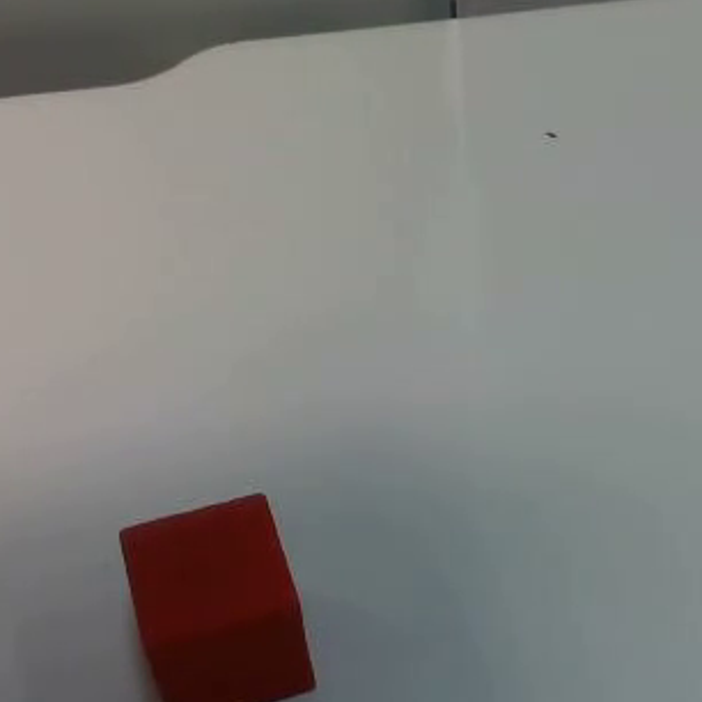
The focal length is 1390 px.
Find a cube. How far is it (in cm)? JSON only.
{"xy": [216, 611], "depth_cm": 43.1}
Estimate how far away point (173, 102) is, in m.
0.714
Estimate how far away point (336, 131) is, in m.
0.691
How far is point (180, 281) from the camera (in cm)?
61.9
